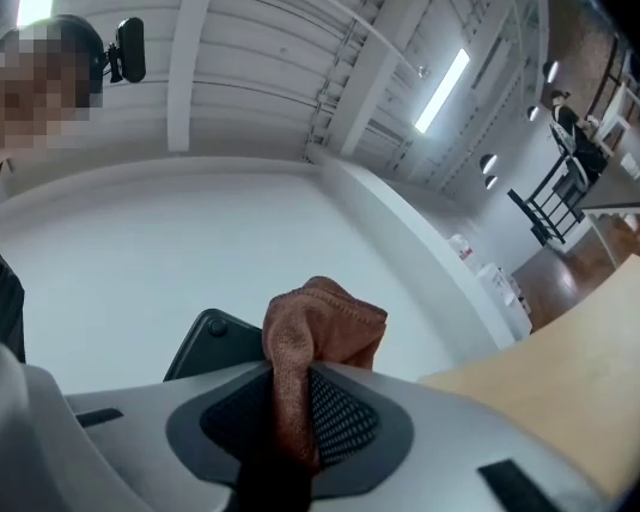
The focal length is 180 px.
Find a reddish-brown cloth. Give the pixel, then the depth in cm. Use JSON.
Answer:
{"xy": [320, 322], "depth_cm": 10.7}

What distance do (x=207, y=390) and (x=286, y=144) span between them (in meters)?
2.08

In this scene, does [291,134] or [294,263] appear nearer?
[294,263]

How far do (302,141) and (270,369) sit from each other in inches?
84.17

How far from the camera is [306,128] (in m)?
1.69

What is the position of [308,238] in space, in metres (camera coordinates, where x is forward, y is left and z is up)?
(1.082, 0.071, 0.106)

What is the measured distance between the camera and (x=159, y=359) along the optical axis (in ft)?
1.27

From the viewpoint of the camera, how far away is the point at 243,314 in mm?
630

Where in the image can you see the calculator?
(199, 336)

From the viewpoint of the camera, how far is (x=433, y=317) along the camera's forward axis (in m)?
1.12

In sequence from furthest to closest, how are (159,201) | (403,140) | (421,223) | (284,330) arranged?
(403,140), (421,223), (159,201), (284,330)

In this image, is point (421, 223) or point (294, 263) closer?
point (294, 263)

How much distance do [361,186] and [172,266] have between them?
1.41 meters

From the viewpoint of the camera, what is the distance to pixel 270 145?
1.61m

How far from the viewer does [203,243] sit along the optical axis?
0.75 metres

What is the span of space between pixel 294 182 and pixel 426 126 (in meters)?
1.70

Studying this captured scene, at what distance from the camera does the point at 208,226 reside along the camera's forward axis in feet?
2.70

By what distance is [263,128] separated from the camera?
1443 millimetres

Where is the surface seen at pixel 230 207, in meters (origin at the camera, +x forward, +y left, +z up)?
(0.980, 0.531, 0.299)
